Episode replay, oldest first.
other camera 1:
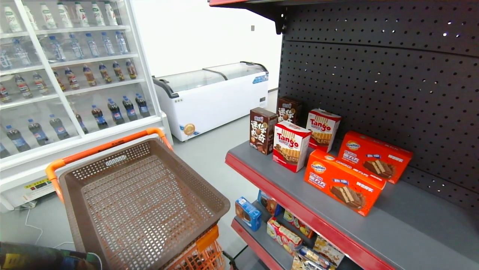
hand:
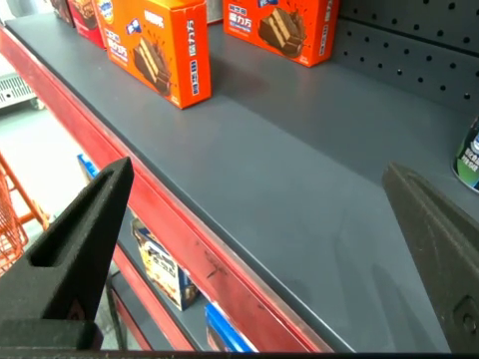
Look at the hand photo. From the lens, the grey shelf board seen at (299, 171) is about 28 centimetres away.
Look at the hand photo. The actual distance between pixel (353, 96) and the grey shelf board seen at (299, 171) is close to 15 centimetres.
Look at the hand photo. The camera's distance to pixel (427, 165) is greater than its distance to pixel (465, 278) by 21 centimetres.
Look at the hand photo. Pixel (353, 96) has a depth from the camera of 37 centimetres.
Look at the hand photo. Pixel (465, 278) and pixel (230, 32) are 49 centimetres apart.
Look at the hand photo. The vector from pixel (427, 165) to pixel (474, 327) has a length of 25 centimetres.
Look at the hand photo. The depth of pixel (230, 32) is 49 centimetres.
